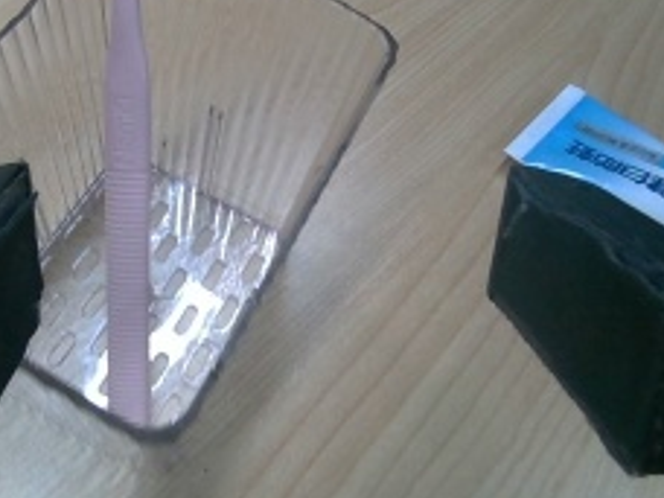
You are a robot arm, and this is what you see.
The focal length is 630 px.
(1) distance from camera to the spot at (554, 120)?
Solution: roughly 28.8 centimeters
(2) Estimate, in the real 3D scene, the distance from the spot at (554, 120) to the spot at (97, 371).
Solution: roughly 21.5 centimeters
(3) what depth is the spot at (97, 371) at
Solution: roughly 20.3 centimeters
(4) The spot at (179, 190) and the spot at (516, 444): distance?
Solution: roughly 14.9 centimeters
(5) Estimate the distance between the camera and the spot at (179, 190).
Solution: roughly 23.8 centimeters
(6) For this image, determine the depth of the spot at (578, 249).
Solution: roughly 9.2 centimeters
